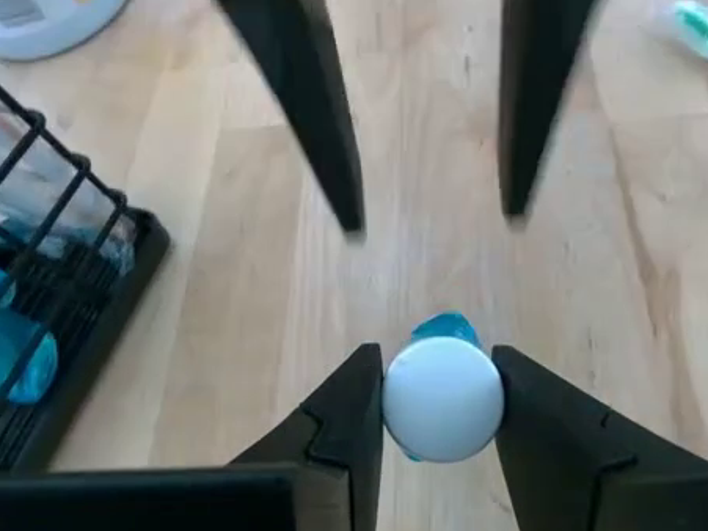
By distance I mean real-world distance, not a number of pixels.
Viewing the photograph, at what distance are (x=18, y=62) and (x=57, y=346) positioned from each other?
0.23 m

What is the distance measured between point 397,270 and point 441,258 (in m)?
0.02

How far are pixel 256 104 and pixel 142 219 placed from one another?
8.9cm

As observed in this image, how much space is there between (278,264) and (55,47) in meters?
0.22

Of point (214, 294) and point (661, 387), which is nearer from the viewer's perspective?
point (661, 387)

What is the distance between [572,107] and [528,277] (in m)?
0.09

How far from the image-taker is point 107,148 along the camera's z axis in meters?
0.28

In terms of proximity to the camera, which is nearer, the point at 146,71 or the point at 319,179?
the point at 319,179

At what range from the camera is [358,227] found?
115 millimetres

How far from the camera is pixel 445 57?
26.0cm

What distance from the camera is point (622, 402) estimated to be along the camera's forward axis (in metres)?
0.17

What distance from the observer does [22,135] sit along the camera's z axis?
0.17 metres

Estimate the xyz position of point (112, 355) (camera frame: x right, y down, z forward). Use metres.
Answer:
(-0.100, 0.038, 0.218)

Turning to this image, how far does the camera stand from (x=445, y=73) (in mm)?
255

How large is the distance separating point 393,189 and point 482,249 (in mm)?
50

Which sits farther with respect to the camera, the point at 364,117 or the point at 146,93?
the point at 146,93

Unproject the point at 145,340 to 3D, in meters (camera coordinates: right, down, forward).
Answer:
(-0.087, 0.031, 0.218)

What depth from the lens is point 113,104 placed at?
0.972 ft

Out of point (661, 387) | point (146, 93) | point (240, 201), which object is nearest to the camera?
point (661, 387)

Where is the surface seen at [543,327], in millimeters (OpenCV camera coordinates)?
(71, 23, 183)

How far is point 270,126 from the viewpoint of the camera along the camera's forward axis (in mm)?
262

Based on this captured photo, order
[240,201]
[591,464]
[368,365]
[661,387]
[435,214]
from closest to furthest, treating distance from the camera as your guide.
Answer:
[591,464] → [368,365] → [661,387] → [435,214] → [240,201]

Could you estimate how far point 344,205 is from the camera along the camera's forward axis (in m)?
0.11
